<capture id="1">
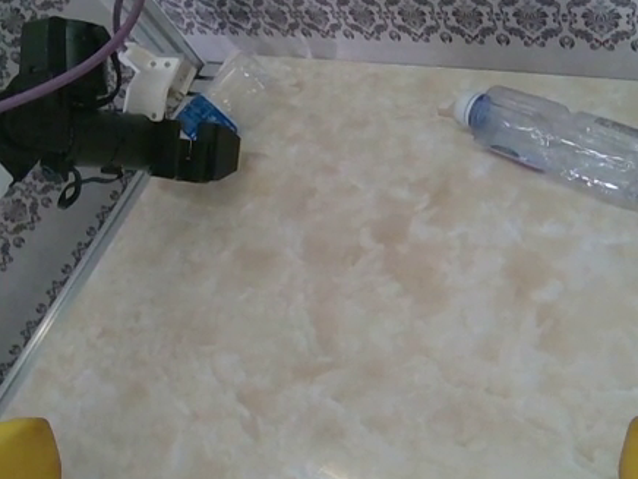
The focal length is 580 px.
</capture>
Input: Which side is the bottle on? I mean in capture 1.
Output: Right.
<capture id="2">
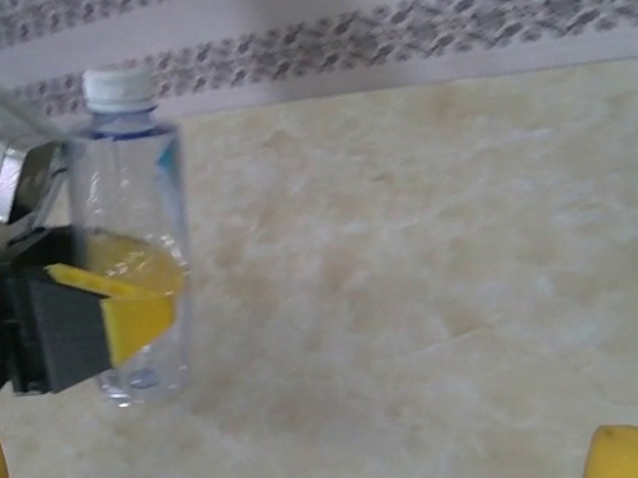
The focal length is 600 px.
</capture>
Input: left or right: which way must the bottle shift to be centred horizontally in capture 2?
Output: Right.
